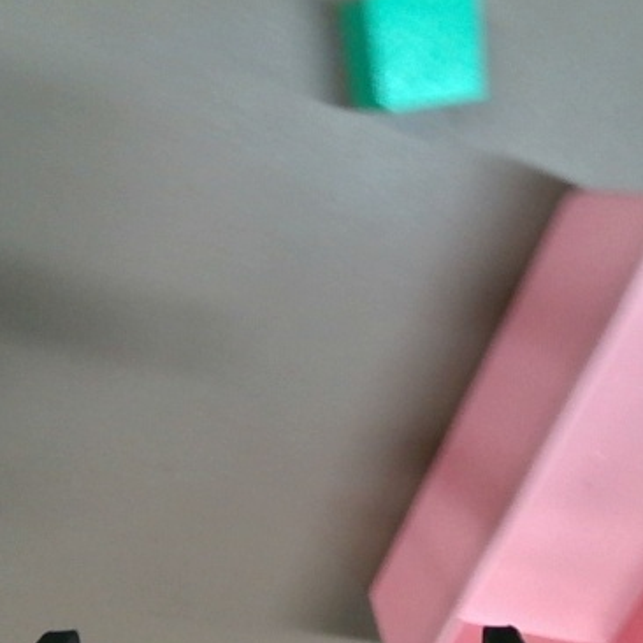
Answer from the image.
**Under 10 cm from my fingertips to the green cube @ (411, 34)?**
no

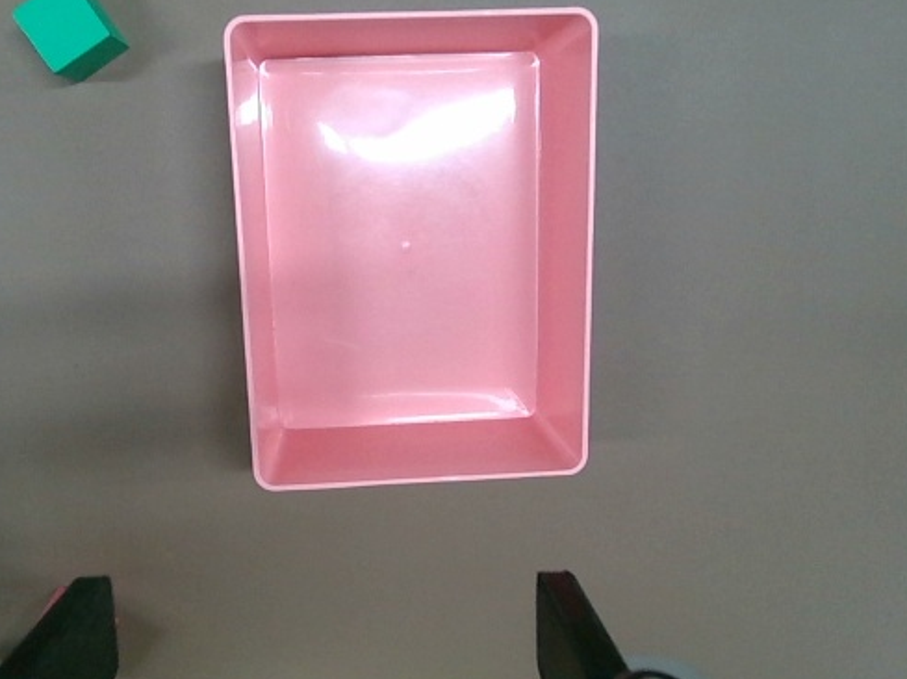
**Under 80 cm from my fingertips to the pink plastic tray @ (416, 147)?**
yes

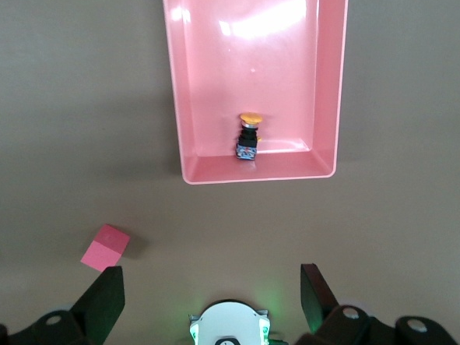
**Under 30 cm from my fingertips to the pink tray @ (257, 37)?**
no

